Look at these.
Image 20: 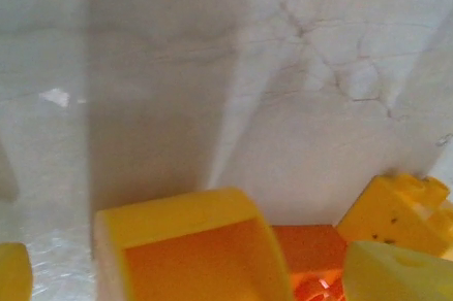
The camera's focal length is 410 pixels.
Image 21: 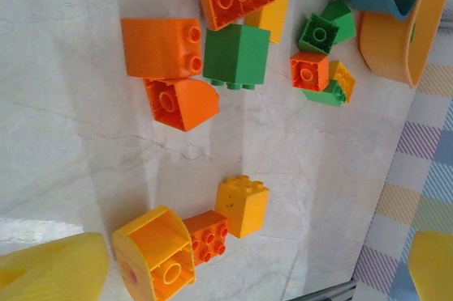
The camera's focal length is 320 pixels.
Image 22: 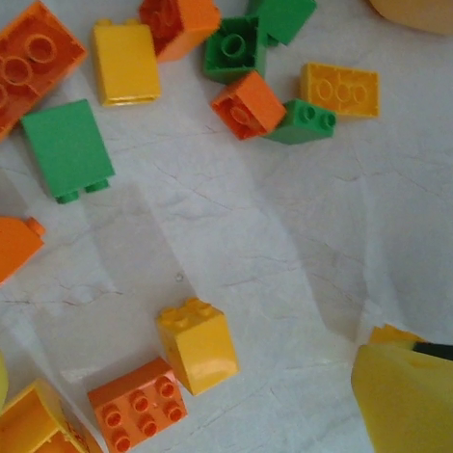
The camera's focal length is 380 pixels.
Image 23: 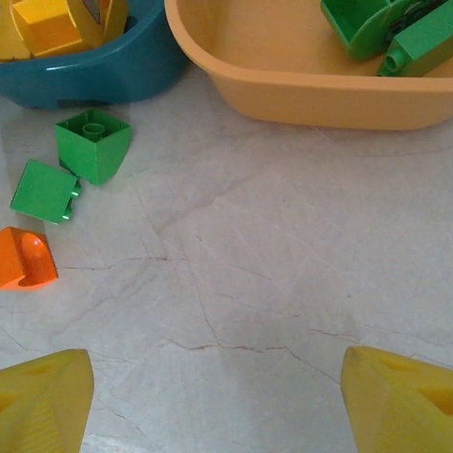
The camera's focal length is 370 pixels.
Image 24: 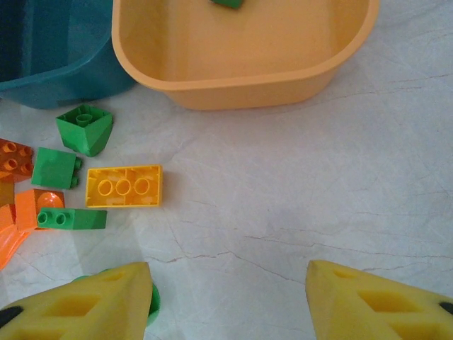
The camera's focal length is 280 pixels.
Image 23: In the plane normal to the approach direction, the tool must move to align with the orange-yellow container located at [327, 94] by 4.7 cm to the right and 5.4 cm up.
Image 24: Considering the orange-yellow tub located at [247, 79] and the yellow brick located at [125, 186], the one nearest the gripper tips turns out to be the orange-yellow tub.
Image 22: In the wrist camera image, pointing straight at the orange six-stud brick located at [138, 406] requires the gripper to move down.
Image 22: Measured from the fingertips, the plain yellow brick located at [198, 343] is 11.8 cm away.
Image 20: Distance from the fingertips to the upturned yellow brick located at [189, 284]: 1.4 cm.
